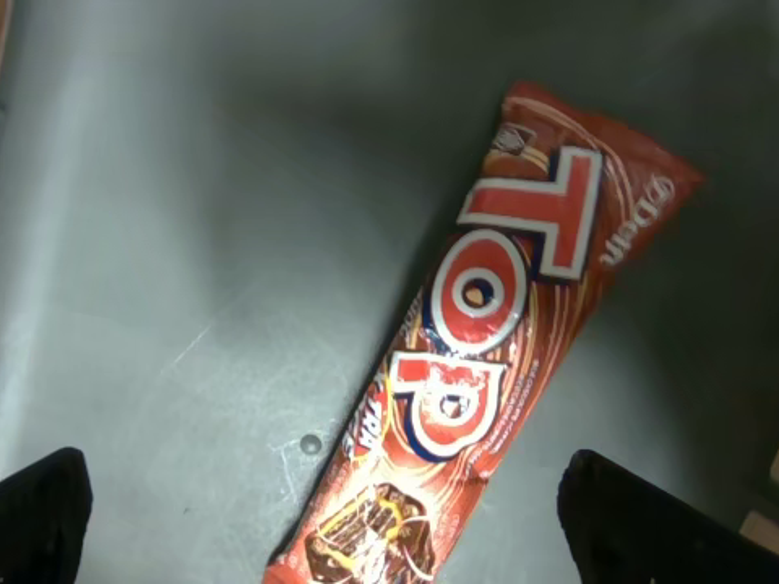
The end effector points straight at the red snack bag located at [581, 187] after shifting 0.068 m to the right and 0.037 m up.
For the fingertips to be even with the red snack bag, the arm must advance 0.063 m.
